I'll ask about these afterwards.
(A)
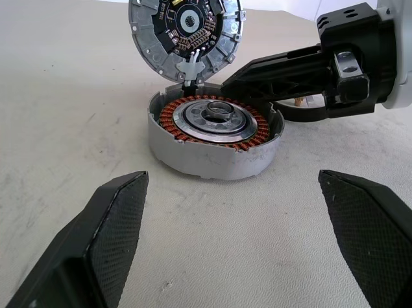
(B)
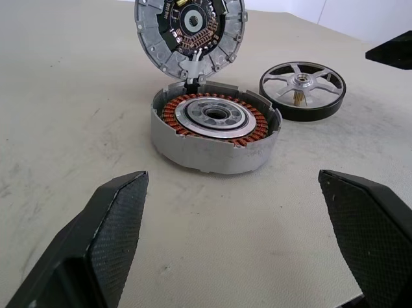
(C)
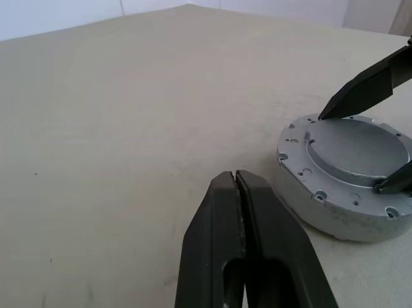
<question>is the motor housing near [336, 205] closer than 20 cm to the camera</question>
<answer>yes</answer>
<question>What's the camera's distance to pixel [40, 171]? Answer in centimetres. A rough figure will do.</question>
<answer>20 cm</answer>
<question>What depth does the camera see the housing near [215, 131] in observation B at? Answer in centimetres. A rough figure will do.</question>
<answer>17 cm</answer>
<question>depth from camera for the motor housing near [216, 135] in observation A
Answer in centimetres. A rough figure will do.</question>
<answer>17 cm</answer>
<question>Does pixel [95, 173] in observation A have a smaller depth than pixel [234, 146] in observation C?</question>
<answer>yes</answer>
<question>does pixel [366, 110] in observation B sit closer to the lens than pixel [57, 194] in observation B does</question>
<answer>no</answer>
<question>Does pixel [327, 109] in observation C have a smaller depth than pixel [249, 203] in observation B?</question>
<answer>no</answer>
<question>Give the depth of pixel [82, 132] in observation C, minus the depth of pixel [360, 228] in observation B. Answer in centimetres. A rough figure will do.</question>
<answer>17 cm</answer>
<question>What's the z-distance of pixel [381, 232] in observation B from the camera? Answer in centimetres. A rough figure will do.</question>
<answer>7 cm</answer>
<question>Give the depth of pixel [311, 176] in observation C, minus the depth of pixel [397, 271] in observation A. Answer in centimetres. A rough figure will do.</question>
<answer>9 cm</answer>
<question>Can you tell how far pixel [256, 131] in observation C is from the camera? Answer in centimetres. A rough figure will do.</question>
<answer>24 cm</answer>
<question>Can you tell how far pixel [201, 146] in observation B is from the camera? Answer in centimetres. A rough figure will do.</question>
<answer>15 cm</answer>
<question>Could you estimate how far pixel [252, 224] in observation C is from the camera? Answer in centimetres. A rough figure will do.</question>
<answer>6 cm</answer>
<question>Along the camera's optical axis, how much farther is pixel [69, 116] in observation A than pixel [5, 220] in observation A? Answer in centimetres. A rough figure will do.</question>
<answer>8 cm</answer>
